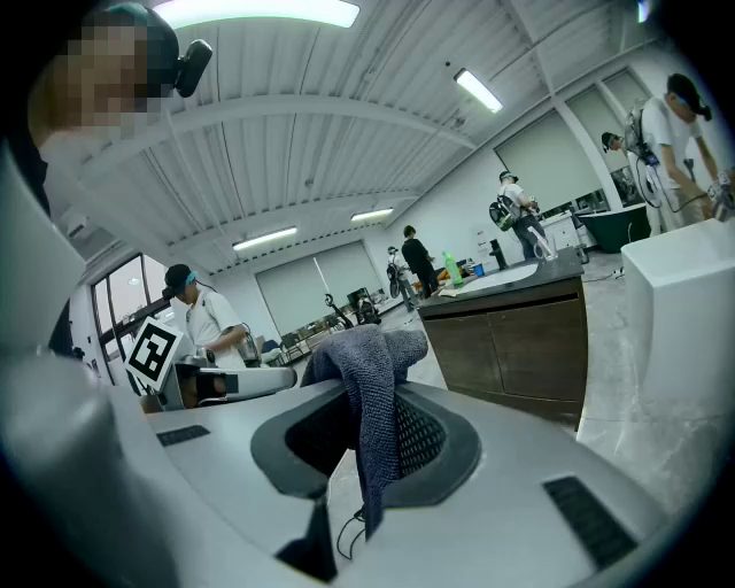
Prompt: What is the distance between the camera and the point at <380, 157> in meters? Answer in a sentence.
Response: The point at <380, 157> sits 2.52 m from the camera.

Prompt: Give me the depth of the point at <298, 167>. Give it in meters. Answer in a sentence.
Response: From where the picture was taken, the point at <298, 167> is about 2.01 m away.

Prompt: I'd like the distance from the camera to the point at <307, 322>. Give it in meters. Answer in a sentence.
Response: The estimated depth of the point at <307, 322> from the camera is 4.66 m.

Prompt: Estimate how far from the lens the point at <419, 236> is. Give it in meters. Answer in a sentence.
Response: The point at <419, 236> has a depth from the camera of 4.94 m.

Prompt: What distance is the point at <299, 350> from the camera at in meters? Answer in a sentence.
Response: Along the camera's viewing axis, the point at <299, 350> is 4.10 m out.

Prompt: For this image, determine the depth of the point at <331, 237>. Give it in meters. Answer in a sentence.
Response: From the lens, the point at <331, 237> is about 5.10 m away.

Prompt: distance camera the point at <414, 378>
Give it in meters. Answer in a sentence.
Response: From where the picture was taken, the point at <414, 378> is about 1.57 m away.

